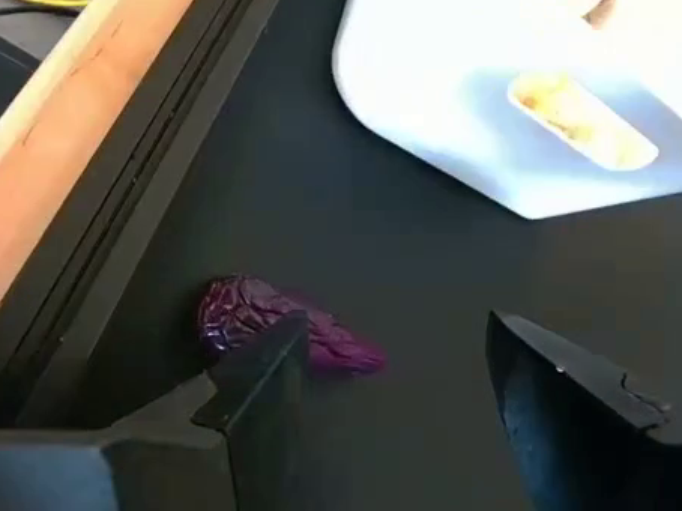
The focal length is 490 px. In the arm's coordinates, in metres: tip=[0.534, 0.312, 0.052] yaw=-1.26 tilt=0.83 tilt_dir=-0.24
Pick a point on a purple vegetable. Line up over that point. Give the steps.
Purple vegetable: at (251, 307)
Spot straight below the gripper: (325, 349)
Error right in the image ~ -0.023 m
Error up in the image ~ 0.009 m
Image right, in the arm's axes = (cos(yaw), sin(yaw)) = (cos(-1.26), sin(-1.26)) = (0.306, -0.952)
Image up, in the arm's axes = (-sin(yaw), cos(yaw)) = (0.952, 0.306)
Move = error right * image right + error up * image up = -0.023 * (0.306, -0.952) + 0.009 * (0.952, 0.306) = (0.002, 0.025) m
Goal = tip + move = (0.534, 0.312) + (0.002, 0.025) = (0.536, 0.337) m
Length of the move = sqrt(0.002**2 + 0.025**2) = 0.025 m
Lined up already (within 0.02 m)? 0.025 >= 0.02, so no
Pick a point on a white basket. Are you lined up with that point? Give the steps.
White basket: at (472, 120)
Spot straight below the gripper: (325, 349)
Error right in the image ~ 0.042 m
Error up in the image ~ 0.077 m
Image right, in the arm's axes = (cos(yaw), sin(yaw)) = (cos(-1.26), sin(-1.26)) = (0.306, -0.952)
Image up, in the arm's axes = (-sin(yaw), cos(yaw)) = (0.952, 0.306)
Move = error right * image right + error up * image up = 0.042 * (0.306, -0.952) + 0.077 * (0.952, 0.306) = (0.086, -0.016) m
Goal = tip + move = (0.534, 0.312) + (0.086, -0.016) = (0.620, 0.296) m
Length of the move = sqrt(0.086**2 + (-0.016)**2) = 0.087 m
Lined up (within 0.02 m)? 0.087 >= 0.02, so no
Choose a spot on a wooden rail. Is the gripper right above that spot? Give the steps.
Wooden rail: at (21, 166)
Spot straight below the gripper: (325, 349)
Error right in the image ~ -0.080 m
Error up in the image ~ 0.034 m
Image right, in the arm's axes = (cos(yaw), sin(yaw)) = (cos(-1.26), sin(-1.26)) = (0.306, -0.952)
Image up, in the arm's axes = (-sin(yaw), cos(yaw)) = (0.952, 0.306)
Move = error right * image right + error up * image up = -0.080 * (0.306, -0.952) + 0.034 * (0.952, 0.306) = (0.008, 0.087) m
Goal = tip + move = (0.534, 0.312) + (0.008, 0.087) = (0.542, 0.399) m
Length of the move = sqrt(0.008**2 + 0.087**2) = 0.087 m
Lined up (within 0.02 m)? 0.087 >= 0.02, so no
